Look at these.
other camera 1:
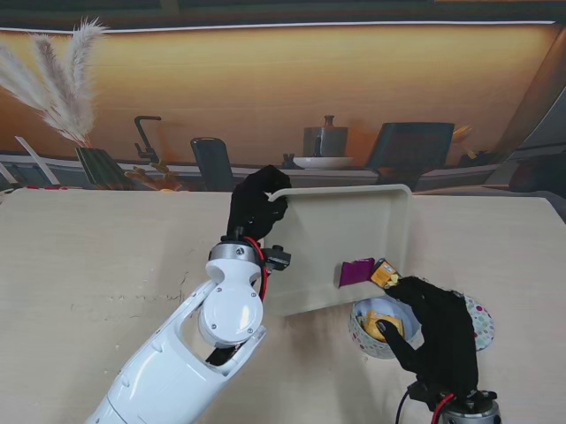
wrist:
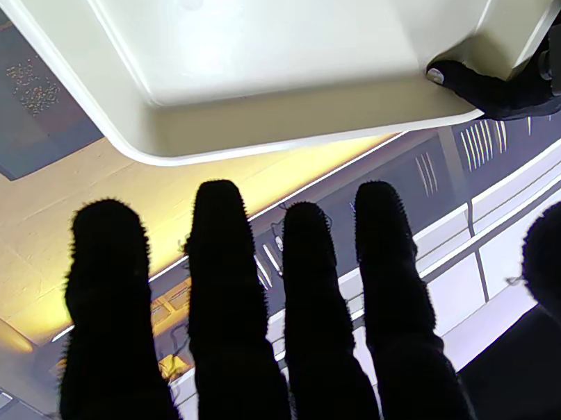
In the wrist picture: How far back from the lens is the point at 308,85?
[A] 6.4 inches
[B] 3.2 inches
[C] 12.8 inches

C

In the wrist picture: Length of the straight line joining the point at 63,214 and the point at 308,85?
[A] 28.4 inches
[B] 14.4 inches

B

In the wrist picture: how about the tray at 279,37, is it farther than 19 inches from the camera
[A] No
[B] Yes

A

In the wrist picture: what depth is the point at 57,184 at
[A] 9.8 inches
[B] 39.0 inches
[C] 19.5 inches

C

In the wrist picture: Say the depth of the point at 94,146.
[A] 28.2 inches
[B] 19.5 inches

B

